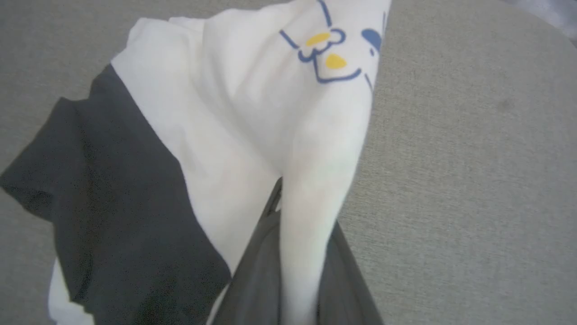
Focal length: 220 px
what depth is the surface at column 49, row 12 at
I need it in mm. About 179 mm.
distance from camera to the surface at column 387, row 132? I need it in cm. About 18.6 cm.
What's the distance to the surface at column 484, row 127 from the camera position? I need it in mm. About 192 mm.
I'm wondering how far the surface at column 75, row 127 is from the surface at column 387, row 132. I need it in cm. About 23.0 cm.
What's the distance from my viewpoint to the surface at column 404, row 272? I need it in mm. About 157 mm.
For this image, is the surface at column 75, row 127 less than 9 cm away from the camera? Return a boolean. False
